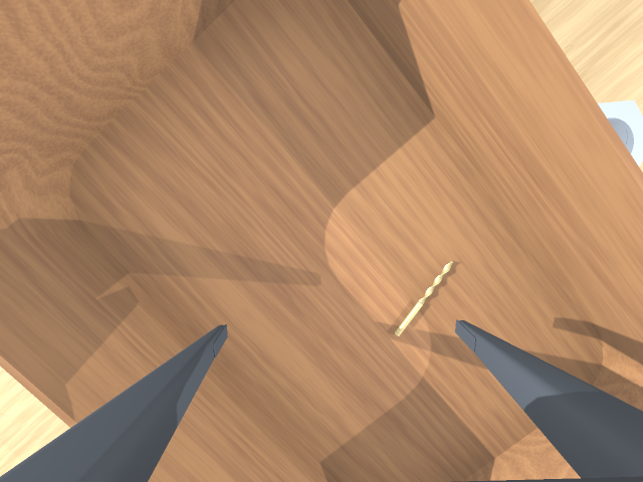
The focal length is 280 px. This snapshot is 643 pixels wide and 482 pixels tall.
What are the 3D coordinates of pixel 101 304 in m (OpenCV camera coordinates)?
(-0.100, 0.029, 0.130)

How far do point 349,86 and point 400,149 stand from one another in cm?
4.1

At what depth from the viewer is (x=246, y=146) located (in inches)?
5.85

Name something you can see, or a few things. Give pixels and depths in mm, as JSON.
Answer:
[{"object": "bin", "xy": [312, 227], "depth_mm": 155}]

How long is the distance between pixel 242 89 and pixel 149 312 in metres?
0.12

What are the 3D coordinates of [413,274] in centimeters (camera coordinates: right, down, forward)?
(5.2, 1.9, 16.0)

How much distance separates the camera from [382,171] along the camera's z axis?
0.15 m

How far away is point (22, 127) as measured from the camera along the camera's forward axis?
0.373 feet

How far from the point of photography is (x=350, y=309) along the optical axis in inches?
6.41

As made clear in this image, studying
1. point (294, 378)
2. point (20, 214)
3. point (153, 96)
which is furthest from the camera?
point (294, 378)

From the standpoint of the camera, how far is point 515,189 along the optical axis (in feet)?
0.44

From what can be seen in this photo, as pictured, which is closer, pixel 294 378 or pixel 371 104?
pixel 371 104

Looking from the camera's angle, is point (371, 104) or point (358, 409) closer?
point (371, 104)

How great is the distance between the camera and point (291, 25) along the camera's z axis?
0.14m

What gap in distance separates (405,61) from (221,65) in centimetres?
9.0

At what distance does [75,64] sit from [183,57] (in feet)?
0.16

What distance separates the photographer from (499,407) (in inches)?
6.83

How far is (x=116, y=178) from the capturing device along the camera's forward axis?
150mm
